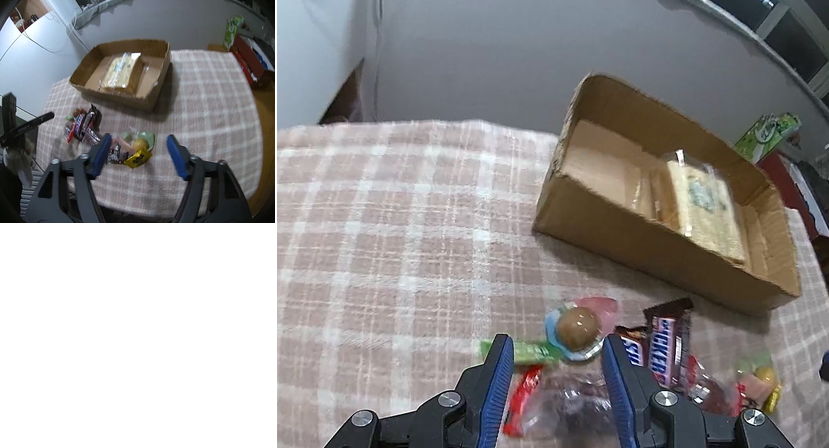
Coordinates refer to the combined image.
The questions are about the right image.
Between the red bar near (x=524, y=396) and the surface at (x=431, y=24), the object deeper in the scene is the surface at (x=431, y=24).
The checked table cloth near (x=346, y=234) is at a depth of 0.18 m.
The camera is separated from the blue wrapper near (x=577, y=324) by 0.18 m.
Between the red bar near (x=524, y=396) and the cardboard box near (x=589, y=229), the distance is 0.12 m.
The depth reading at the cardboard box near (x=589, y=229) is 0.20 m.
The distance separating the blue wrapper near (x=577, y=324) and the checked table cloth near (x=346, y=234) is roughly 0.17 m.
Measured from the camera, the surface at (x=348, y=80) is 0.52 m away.
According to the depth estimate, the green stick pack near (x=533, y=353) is 0.17 m from the camera.
